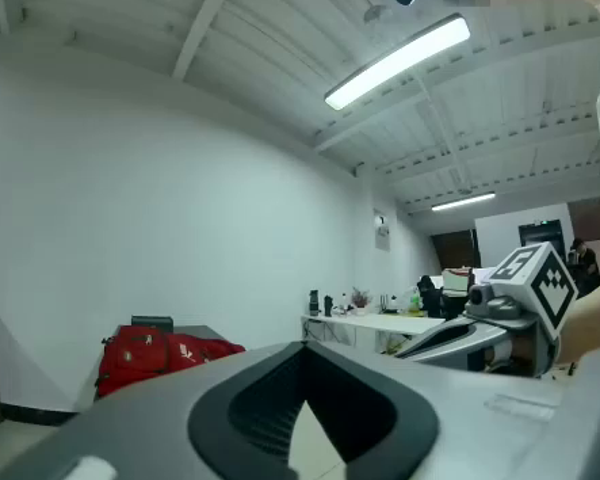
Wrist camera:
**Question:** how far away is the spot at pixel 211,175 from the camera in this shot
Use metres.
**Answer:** 1.49 m.

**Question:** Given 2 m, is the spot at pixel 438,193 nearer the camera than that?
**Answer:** No.

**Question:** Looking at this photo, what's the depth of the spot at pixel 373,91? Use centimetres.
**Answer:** 167 cm.

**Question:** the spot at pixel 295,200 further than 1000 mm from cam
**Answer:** Yes.

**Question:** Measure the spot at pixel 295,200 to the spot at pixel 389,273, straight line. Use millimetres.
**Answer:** 1790 mm.

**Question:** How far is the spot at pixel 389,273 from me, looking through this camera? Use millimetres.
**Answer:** 2839 mm.

